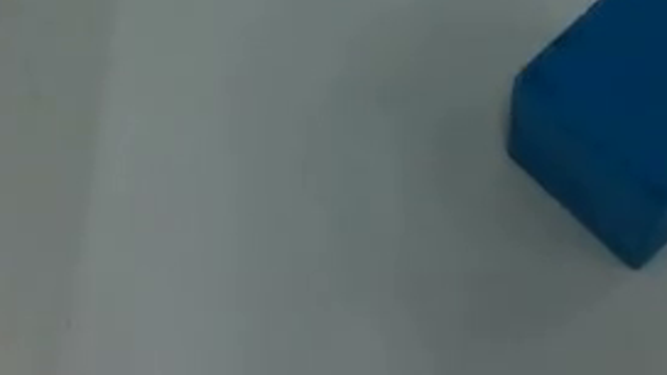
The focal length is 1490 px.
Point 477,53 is 0 cm above the table.
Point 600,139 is 5 cm above the table.
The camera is 38 cm above the table.
